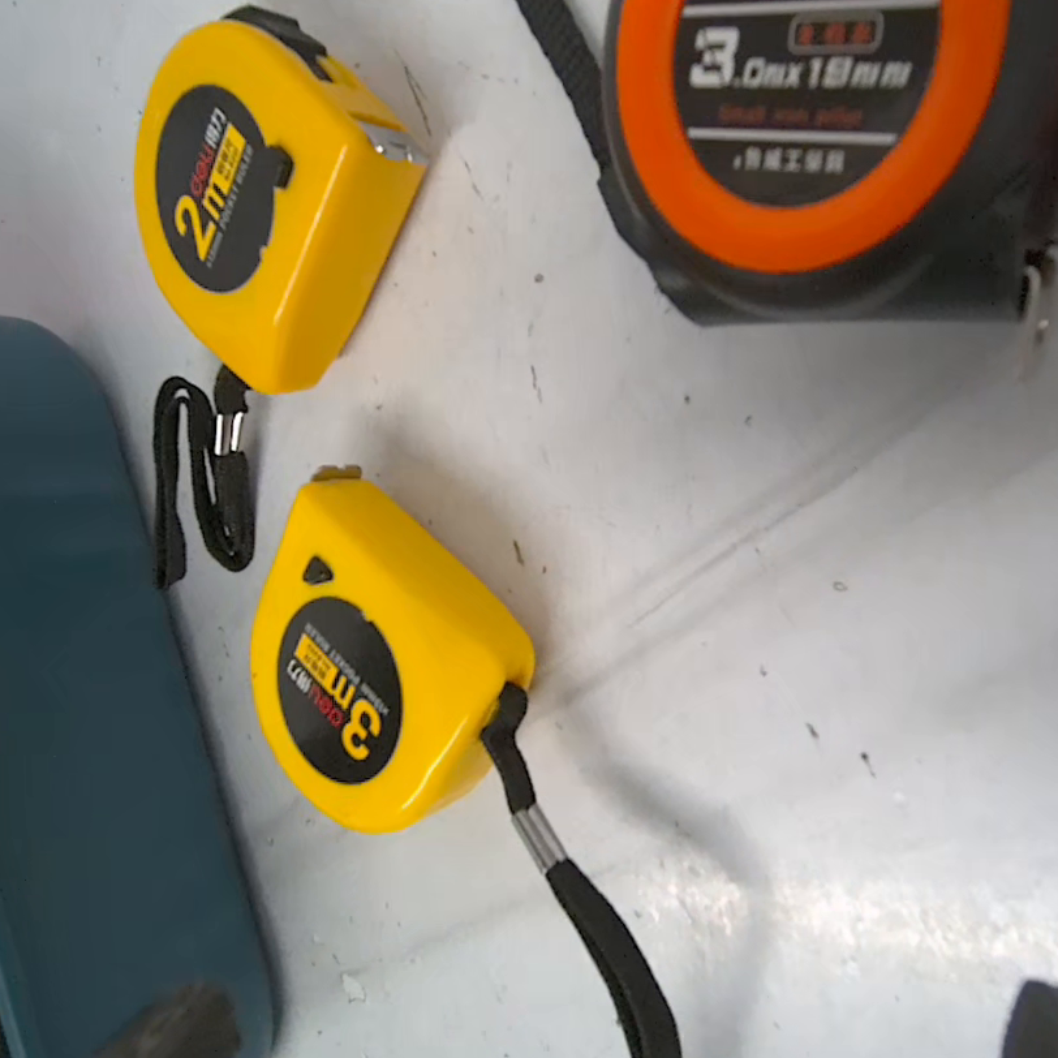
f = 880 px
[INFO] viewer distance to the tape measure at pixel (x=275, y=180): 6.3 in.
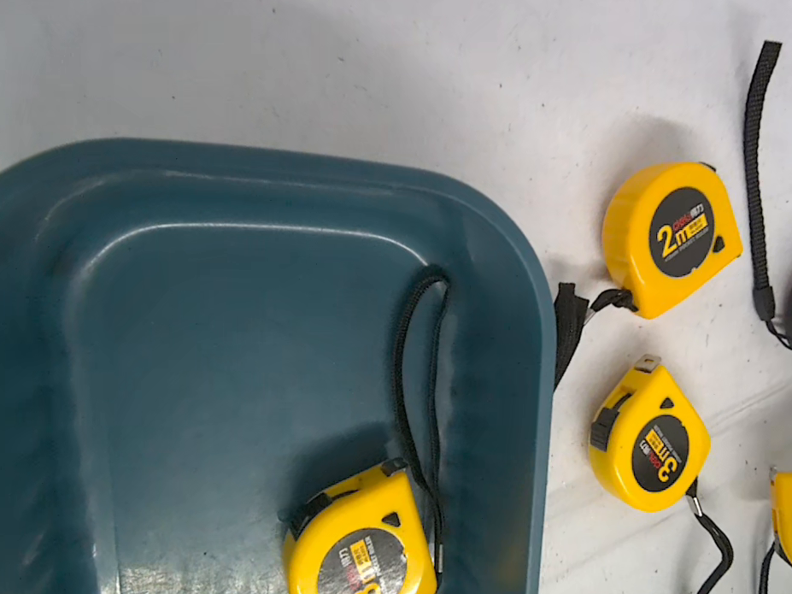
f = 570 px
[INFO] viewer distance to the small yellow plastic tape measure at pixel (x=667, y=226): 9.5 in.
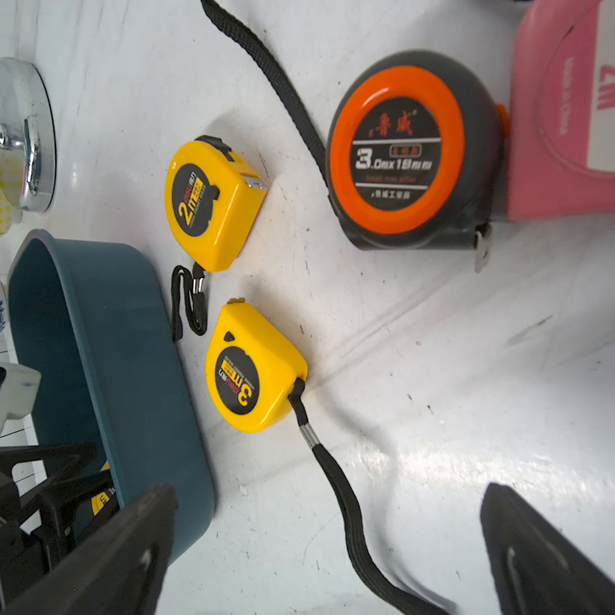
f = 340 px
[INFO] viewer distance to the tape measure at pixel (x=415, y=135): 4.0 in.
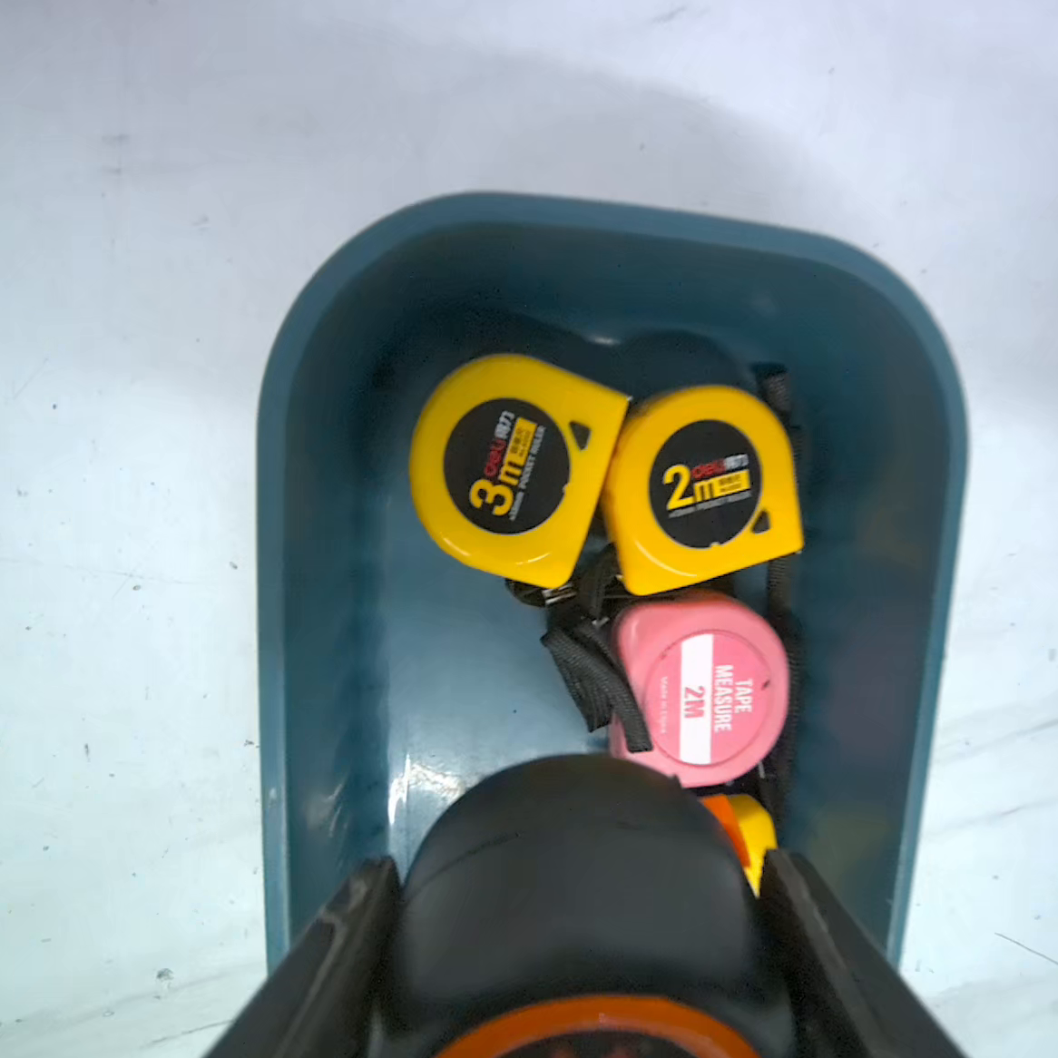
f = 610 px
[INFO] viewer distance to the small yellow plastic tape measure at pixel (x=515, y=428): 6.3 in.
